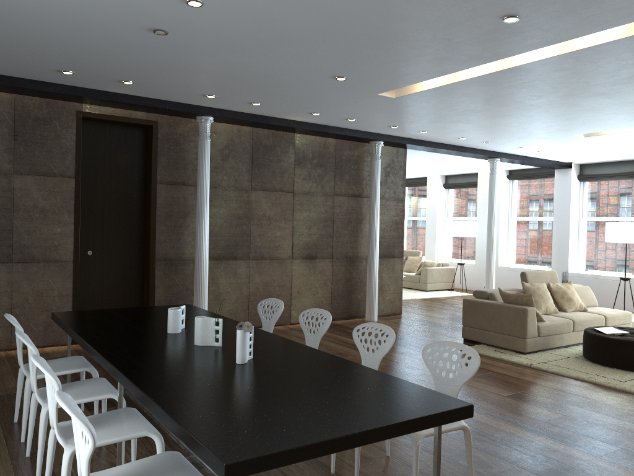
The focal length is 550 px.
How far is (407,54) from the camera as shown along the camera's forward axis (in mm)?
4724

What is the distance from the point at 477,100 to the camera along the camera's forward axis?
6.31 metres

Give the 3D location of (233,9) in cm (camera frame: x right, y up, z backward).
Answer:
(-58, 159, -383)

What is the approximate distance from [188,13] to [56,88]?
9.42 feet

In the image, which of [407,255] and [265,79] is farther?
[407,255]

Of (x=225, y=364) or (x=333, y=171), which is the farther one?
(x=333, y=171)

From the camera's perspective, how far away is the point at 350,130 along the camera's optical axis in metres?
8.33

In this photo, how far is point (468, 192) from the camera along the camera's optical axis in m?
14.4

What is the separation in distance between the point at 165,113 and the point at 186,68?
5.91 feet

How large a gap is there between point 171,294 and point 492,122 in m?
4.94

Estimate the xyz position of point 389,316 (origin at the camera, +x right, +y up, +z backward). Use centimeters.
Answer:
(124, -134, -943)

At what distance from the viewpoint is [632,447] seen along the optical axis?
3.89m

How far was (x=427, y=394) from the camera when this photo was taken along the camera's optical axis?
256 centimetres

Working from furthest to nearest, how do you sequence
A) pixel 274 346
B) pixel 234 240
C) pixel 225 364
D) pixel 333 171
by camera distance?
1. pixel 333 171
2. pixel 234 240
3. pixel 274 346
4. pixel 225 364

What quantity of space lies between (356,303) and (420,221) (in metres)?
7.35

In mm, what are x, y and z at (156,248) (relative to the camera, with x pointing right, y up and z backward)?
(-2091, -133, -7144)

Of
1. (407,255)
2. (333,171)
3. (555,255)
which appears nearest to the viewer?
(333,171)

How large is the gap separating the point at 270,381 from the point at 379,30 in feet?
9.15

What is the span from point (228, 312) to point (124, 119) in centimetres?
292

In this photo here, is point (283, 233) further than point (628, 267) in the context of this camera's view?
No

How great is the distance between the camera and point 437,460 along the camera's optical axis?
2.44 meters

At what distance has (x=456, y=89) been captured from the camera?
584 cm

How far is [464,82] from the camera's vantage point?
5539 mm
